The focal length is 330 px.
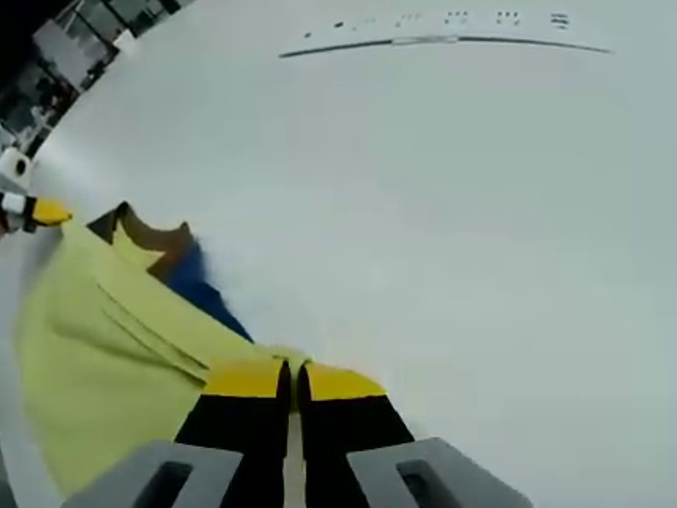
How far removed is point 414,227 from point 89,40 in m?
6.382

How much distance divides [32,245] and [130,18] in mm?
5160

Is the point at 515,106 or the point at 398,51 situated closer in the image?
the point at 515,106

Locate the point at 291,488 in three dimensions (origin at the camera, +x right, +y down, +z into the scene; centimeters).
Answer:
(-1.5, 9.6, 11.1)

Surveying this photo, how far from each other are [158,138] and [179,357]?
0.923 ft

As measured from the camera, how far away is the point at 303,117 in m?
0.217

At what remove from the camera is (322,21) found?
290mm

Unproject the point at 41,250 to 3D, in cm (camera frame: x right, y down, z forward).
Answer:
(-44.3, 0.9, 35.9)

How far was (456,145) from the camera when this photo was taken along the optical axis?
0.507 ft

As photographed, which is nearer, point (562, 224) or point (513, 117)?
point (562, 224)

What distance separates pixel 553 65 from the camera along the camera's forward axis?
14.8 cm

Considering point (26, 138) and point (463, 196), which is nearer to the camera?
point (463, 196)

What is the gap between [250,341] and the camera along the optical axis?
0.151m

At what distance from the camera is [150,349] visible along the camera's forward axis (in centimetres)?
14.8

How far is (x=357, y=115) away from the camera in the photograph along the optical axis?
19.5 cm

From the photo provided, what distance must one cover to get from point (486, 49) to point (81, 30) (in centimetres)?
641.9

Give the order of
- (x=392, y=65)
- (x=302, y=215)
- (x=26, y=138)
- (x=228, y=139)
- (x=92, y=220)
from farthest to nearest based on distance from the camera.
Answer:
(x=26, y=138)
(x=92, y=220)
(x=228, y=139)
(x=392, y=65)
(x=302, y=215)

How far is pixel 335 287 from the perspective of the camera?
0.486 ft

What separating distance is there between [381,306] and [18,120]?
608.5 cm

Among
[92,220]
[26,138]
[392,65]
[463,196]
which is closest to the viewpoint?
[463,196]

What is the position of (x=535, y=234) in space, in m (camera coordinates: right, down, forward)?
(0.081, -0.006, 0.120)

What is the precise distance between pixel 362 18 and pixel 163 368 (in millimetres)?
324

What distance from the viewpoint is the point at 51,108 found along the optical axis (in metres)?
3.438
